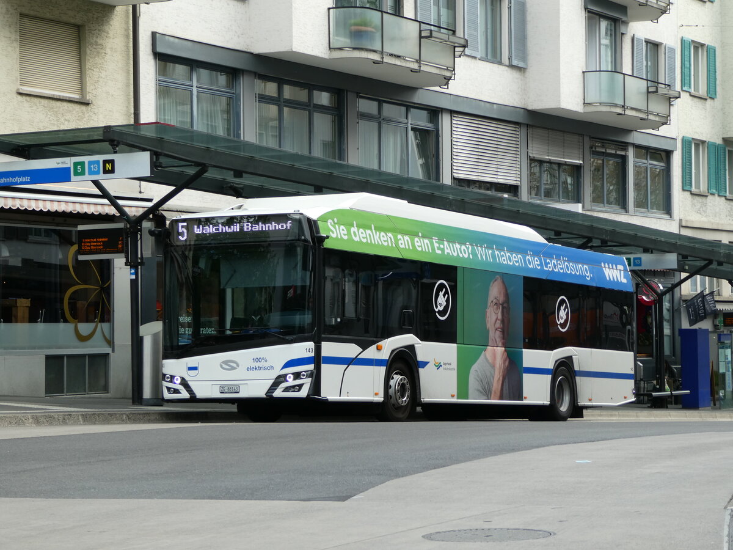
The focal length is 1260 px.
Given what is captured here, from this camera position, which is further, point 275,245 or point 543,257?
point 543,257

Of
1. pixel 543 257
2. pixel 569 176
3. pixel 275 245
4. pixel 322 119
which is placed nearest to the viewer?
pixel 275 245

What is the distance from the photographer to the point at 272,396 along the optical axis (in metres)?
16.2

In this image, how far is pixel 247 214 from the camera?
16781mm

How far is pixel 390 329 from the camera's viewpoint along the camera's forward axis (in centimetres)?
1759

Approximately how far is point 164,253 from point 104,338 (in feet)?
24.0

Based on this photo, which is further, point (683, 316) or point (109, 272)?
point (683, 316)

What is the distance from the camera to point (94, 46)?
23562 mm

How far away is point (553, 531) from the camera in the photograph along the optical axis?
6.97 metres

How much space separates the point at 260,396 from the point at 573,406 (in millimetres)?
8769

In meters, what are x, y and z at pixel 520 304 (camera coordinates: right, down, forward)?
(2.61, 0.50, 21.31)

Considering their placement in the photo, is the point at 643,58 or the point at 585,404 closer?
the point at 585,404

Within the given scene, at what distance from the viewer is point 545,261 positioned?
73.3 feet

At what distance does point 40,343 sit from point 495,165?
50.7ft

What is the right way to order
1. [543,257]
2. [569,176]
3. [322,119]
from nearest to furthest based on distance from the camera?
[543,257]
[322,119]
[569,176]

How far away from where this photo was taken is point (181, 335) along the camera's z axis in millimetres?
16891

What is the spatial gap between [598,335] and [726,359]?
21123 millimetres

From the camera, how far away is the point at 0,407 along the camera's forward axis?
1812 cm

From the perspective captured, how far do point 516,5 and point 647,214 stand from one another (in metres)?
9.39

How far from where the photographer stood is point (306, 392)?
1611 cm

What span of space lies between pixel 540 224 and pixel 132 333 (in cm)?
1087

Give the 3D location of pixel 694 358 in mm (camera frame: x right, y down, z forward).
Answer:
(9085, 2307, 34812)

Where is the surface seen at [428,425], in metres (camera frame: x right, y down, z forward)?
(0.82, 2.00, 16.67)
